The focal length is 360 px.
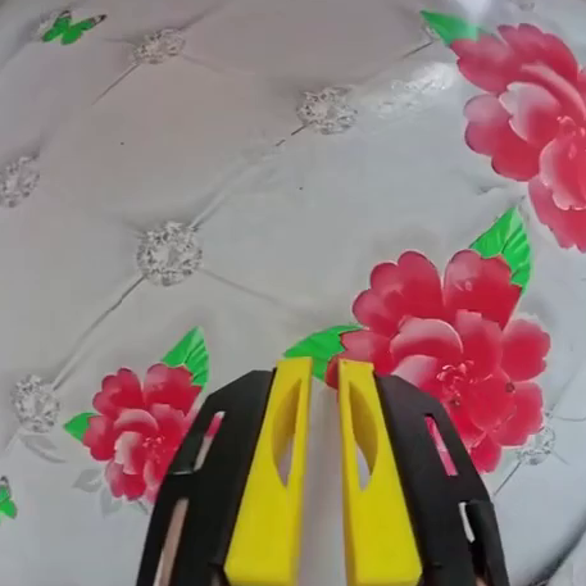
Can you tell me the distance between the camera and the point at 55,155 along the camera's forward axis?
0.218 metres

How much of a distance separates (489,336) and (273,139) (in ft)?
0.600

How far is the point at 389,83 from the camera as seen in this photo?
22.8cm

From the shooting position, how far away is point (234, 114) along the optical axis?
222 millimetres

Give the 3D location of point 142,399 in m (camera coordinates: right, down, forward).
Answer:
(-0.091, 0.060, 0.201)

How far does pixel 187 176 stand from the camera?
21.7 cm

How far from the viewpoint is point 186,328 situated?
0.676 feet

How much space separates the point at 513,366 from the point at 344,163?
16.8 cm

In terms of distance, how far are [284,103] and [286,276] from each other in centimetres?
11.5

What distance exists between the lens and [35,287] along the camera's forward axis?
0.208 m

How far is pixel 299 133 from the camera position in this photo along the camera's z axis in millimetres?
221

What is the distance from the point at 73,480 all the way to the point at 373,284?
230 mm

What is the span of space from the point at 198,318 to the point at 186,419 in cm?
6.0

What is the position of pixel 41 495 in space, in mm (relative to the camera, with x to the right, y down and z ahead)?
(-179, 128, 190)

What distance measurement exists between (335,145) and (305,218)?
5.2 centimetres

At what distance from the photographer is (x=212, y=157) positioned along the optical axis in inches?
8.59

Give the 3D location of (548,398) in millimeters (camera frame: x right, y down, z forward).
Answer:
(174, 66, 200)

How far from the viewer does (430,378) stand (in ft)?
0.665
